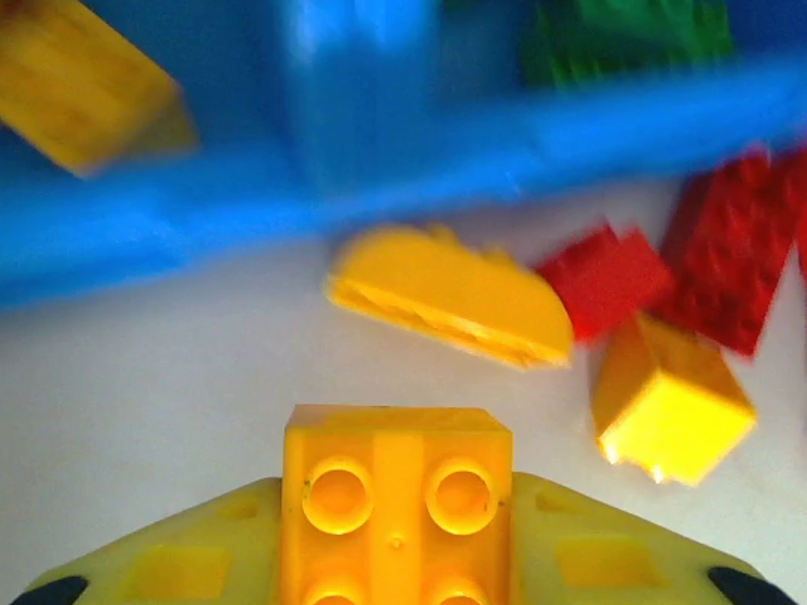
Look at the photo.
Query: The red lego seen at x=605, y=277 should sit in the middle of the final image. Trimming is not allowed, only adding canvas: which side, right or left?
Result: right
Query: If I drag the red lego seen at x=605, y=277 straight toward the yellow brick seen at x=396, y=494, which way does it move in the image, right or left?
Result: left
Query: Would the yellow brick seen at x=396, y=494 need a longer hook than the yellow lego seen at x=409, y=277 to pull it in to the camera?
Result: no
